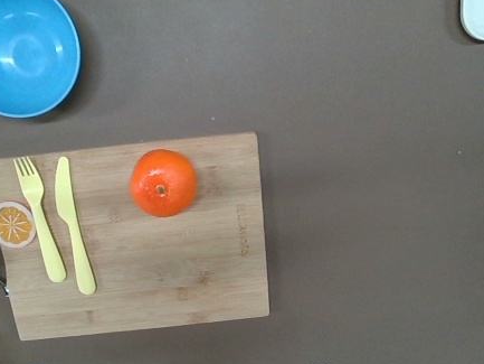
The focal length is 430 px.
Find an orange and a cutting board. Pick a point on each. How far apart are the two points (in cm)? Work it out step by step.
Orange: at (162, 186), depth ≈ 45.9 cm
Cutting board: at (187, 268), depth ≈ 54.5 cm
Gap across the image ≈ 10.0 cm
Depth gap = 54.5 − 45.9 = 8.6 cm
Straight-line distance = √(gap across the image² + depth gap²) = √(10.0² + 8.6²) = 13.2 cm
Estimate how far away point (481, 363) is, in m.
0.608
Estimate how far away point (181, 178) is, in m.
0.463
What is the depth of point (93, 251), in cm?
53.5
